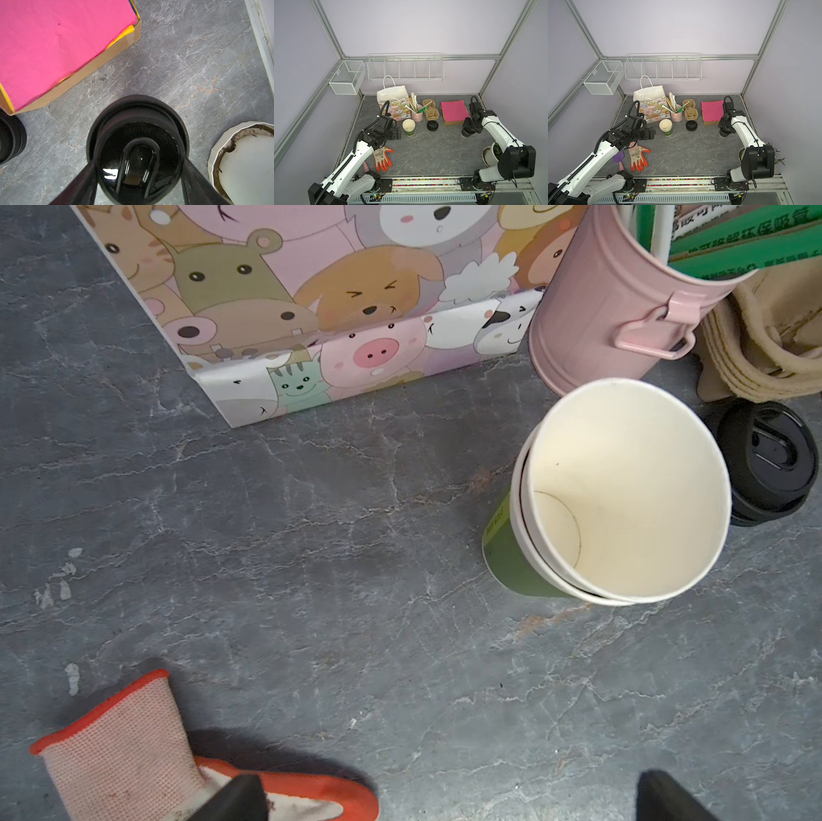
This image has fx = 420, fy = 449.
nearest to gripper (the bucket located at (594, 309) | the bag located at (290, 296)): The bag
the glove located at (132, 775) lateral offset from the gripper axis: 0.163m to the left
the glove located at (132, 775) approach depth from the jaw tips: 0.086m
